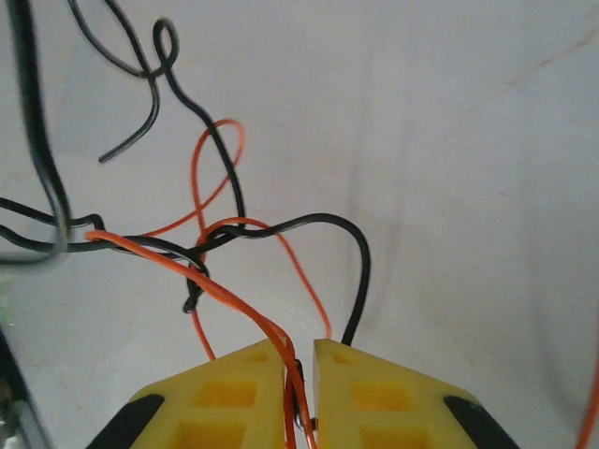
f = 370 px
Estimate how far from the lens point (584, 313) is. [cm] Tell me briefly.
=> It's 9.8 cm away.
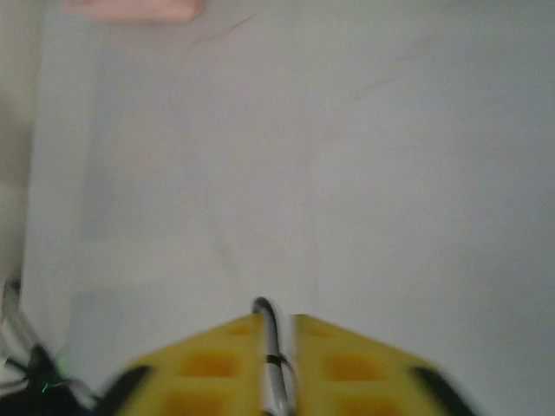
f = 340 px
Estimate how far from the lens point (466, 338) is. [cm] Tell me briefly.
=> It's 14.5 cm away.
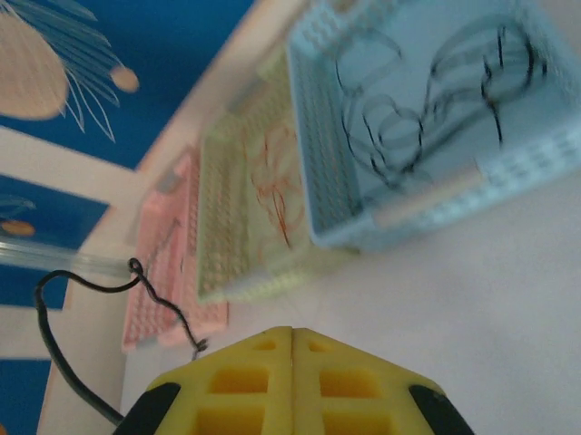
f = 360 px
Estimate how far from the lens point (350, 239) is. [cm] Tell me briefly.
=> It's 29.9 cm away.
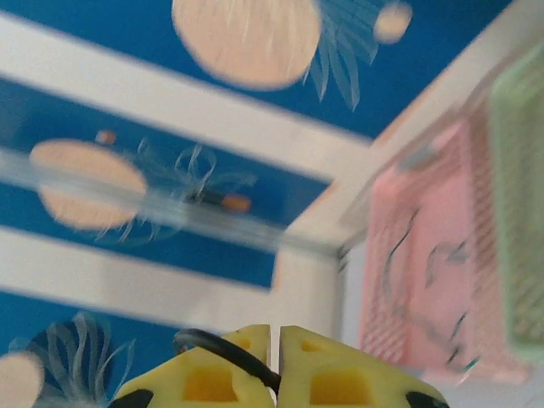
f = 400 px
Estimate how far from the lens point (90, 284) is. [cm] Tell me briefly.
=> It's 77.4 cm away.
